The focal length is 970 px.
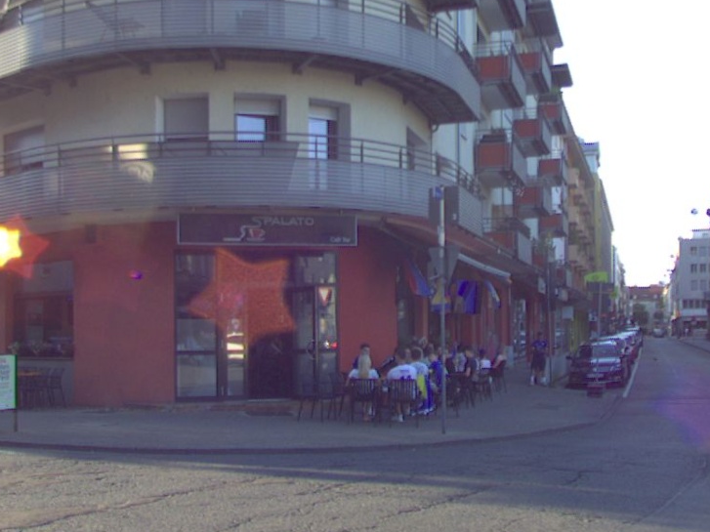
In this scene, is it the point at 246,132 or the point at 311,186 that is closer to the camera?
the point at 311,186

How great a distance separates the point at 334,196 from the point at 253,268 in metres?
2.74

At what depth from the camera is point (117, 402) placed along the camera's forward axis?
1936 cm

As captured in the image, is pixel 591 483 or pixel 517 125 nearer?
pixel 591 483

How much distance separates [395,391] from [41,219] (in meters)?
7.70

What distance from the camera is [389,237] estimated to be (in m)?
20.6

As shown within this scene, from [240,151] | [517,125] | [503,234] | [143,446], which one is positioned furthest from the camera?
[517,125]

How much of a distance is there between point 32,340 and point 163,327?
4.98 meters

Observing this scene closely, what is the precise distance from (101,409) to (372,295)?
611cm

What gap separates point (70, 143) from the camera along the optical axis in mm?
20374

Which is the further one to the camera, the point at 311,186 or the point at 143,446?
the point at 311,186

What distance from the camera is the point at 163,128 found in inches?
773

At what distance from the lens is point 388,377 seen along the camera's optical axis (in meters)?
16.4

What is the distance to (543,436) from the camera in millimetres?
16070

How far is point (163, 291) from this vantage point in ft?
63.1

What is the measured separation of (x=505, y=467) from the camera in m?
11.8

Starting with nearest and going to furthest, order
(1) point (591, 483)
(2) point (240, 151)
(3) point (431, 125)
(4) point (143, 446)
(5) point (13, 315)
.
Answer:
(1) point (591, 483)
(4) point (143, 446)
(2) point (240, 151)
(5) point (13, 315)
(3) point (431, 125)

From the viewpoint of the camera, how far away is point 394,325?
72.7 feet

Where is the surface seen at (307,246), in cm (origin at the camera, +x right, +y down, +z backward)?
(-91, -35, -1864)

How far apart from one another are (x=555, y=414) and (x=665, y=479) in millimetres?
11315

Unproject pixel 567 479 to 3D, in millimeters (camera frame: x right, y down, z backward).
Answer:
(2315, 2262, -10544)

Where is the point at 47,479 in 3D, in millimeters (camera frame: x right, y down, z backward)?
(-3498, 2361, -10951)

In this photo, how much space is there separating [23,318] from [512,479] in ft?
48.7
